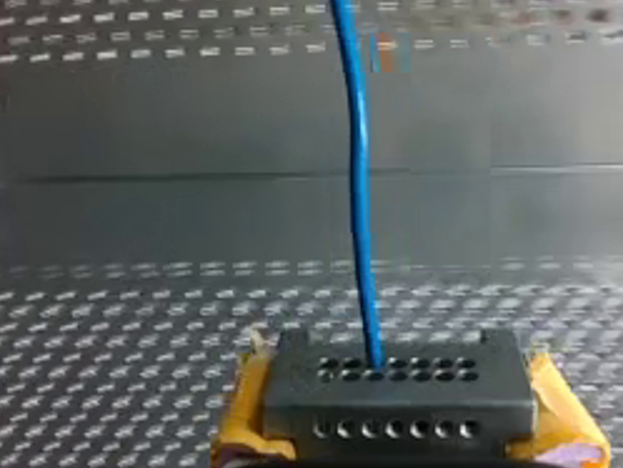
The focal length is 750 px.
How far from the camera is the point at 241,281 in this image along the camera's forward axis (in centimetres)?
46.0

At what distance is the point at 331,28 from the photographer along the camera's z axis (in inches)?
16.68

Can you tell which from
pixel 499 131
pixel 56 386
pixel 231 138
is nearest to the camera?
pixel 499 131

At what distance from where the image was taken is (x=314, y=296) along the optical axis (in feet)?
1.490

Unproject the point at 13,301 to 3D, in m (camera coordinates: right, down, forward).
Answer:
(-0.184, 0.043, 0.489)

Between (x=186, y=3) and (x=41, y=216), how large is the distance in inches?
6.10

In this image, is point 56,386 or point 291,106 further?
point 56,386

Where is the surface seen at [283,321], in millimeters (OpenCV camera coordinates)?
(-17, 53, 460)

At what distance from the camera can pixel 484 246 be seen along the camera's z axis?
1.411ft

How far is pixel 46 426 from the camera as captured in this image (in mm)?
502

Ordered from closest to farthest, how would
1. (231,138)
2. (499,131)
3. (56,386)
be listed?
(499,131) < (231,138) < (56,386)

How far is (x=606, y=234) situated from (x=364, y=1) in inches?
7.38

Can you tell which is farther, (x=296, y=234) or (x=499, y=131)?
(x=296, y=234)

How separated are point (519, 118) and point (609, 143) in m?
0.052

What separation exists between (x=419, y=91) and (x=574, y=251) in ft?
0.417

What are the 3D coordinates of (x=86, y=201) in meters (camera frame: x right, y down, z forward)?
(-0.134, -0.019, 0.468)

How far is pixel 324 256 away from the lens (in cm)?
44.8

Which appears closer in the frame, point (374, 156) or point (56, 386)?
point (374, 156)

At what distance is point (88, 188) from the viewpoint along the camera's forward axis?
466 millimetres

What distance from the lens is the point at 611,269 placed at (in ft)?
1.376

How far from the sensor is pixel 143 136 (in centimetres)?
45.4

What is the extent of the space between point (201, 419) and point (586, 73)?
1.019ft

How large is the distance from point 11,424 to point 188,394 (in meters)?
0.121
